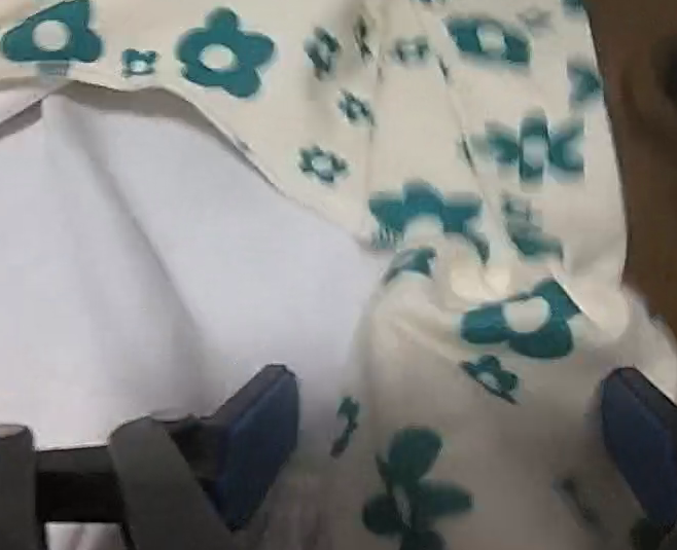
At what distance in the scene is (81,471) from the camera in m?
0.10

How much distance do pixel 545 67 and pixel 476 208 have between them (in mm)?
81

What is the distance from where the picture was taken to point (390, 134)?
22.0cm

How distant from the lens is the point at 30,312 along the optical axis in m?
0.20

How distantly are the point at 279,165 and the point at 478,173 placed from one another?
55 mm

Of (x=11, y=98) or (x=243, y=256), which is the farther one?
(x=11, y=98)

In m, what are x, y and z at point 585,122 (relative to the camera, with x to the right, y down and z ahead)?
(0.076, -0.047, 0.225)

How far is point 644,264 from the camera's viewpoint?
0.638ft

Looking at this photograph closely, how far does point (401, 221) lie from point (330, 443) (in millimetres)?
62

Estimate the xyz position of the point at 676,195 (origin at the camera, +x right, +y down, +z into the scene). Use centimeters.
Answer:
(10.0, -2.3, 21.0)

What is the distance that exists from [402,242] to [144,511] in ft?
0.38

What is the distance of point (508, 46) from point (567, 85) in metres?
0.03

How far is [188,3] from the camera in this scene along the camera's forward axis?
0.761 ft

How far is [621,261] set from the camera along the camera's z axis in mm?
191

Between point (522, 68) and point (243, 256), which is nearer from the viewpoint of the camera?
point (243, 256)

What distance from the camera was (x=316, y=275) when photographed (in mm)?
181

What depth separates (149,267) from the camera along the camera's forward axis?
19.1 centimetres

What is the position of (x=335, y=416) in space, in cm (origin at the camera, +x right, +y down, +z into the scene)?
(-0.1, 3.0, 15.9)

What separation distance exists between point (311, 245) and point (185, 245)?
3.3cm

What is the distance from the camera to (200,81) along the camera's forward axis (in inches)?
8.38
